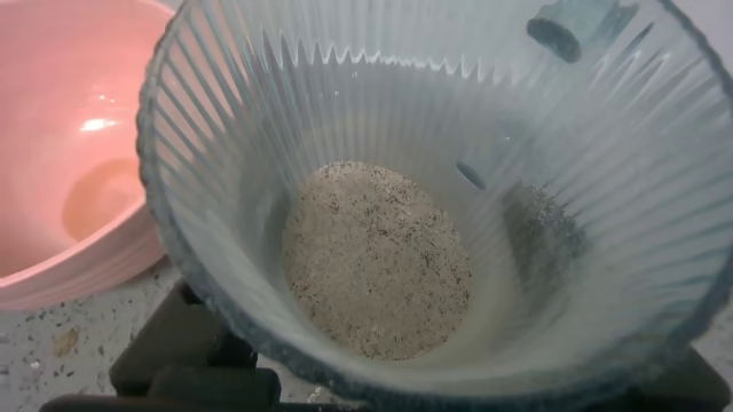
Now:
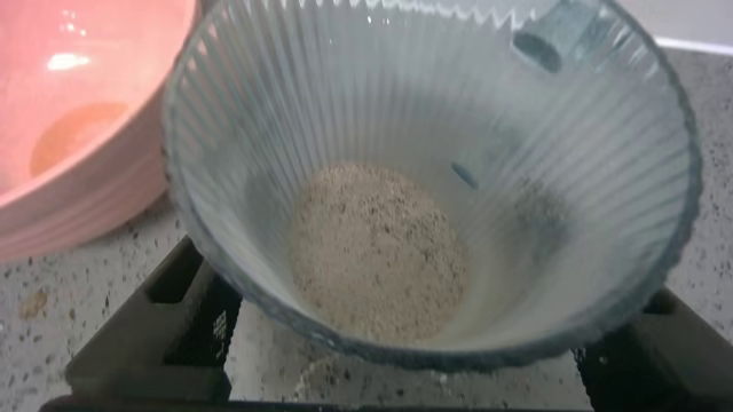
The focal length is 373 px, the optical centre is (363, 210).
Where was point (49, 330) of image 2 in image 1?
[81, 365]
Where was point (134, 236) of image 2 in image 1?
[155, 277]
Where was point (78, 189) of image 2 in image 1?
[121, 242]
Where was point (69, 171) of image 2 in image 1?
[117, 228]
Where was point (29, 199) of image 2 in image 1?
[85, 253]
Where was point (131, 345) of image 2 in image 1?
on the gripper
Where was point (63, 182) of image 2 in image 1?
[111, 237]
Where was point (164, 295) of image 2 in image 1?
on the gripper
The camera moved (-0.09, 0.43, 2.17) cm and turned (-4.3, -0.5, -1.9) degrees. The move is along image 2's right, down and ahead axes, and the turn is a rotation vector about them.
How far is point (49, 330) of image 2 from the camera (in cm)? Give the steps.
Same point in image 1: (81, 365)
Lens distortion: small
Without the rotation = (81, 365) rotated by (4.3, 0.5, 1.9) degrees = (89, 323)
Parallax in x = 89 − 49 = 40 px
Pixels from centre = 89 − 363 = -274 px
Depth = (focal length × move right − pixels from centre × move ahead) / parallax = (373 × (-0.09) − (-274) × 2.17) / 40 = (-33.57 − (-594.58)) / 40 = 561.01 / 40 = 14.0 cm
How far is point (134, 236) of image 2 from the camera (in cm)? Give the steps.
Same point in image 1: (155, 277)
Lens distortion: small
Without the rotation = (155, 277) rotated by (4.3, 0.5, 1.9) degrees = (160, 241)
Parallax in x = 160 − 134 = 26 px
Pixels from centre = 160 − 363 = -203 px
Depth = (focal length × move right − pixels from centre × move ahead) / parallax = (373 × (-0.09) − (-203) × 2.17) / 26 = (-33.57 − (-440.51)) / 26 = 406.94 / 26 = 15.7 cm
